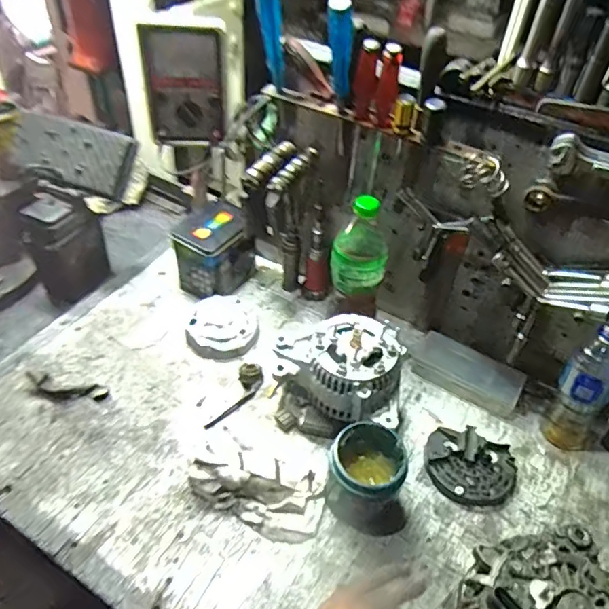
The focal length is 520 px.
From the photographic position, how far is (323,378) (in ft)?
2.169

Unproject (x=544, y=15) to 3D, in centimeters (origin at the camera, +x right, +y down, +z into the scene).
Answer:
(24.5, -29.5, 52.5)

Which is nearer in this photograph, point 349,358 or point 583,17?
point 583,17

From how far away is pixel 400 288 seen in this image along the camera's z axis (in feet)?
2.846

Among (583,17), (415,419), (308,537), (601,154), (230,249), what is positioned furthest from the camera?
(230,249)

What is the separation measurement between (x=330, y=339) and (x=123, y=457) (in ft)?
1.043

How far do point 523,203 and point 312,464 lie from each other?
42.8 cm

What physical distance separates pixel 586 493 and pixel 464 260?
0.353 metres

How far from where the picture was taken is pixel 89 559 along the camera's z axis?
0.596 meters

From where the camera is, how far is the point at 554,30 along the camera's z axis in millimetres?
528

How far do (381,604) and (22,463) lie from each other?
0.510 meters

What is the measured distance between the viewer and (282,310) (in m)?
0.903

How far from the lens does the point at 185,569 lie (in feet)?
1.952

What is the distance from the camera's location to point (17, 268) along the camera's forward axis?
35.63 inches

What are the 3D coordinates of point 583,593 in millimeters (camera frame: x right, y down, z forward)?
(236, 244, 434)

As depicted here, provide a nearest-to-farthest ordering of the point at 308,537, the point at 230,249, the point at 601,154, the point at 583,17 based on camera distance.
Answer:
the point at 583,17 → the point at 601,154 → the point at 308,537 → the point at 230,249

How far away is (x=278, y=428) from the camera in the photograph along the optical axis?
731 millimetres

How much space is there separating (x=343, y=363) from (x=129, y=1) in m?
0.880

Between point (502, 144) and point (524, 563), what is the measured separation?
45.3cm

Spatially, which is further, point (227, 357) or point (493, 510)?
point (227, 357)

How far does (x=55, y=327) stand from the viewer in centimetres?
84.8

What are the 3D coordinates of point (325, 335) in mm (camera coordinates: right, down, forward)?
(28, 41, 687)
